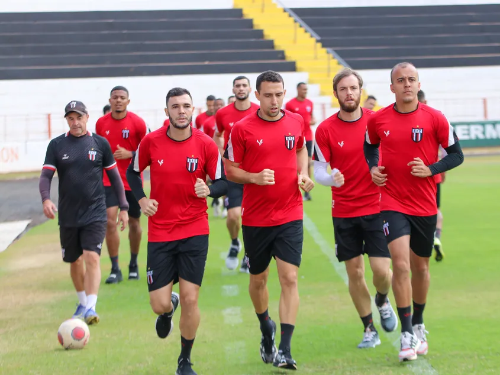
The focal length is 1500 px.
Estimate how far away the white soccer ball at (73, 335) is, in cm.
1253.5
